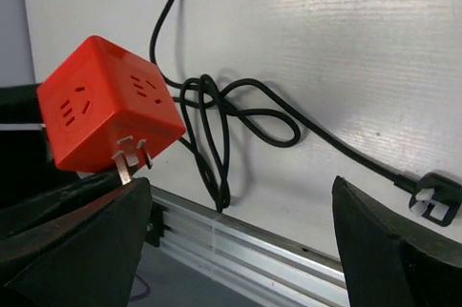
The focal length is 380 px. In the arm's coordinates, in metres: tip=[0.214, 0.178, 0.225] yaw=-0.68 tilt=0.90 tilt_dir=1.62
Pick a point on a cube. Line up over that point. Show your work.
Cube: pixel (107, 114)
Where the gripper would land: (417, 113)
Error right in the image ≈ -0.091 m
Error up in the image ≈ 0.019 m
Image right, in the arm's axes = (cos(yaw), sin(yaw)) = (cos(-0.68), sin(-0.68)) = (0.778, -0.629)
Image up, in the arm's axes = (-sin(yaw), cos(yaw)) = (0.629, 0.778)
Move = error right × image right + error up × image up = -0.091 × (0.778, -0.629) + 0.019 × (0.629, 0.778) = (-0.059, 0.072) m
Goal = tip + move = (0.214, 0.178) + (-0.059, 0.072) = (0.155, 0.250) m
Length of the move = √((-0.059)² + 0.072²) = 0.093 m
Lined up to begin with (within 0.02 m)? 0.093 ≥ 0.02, so no
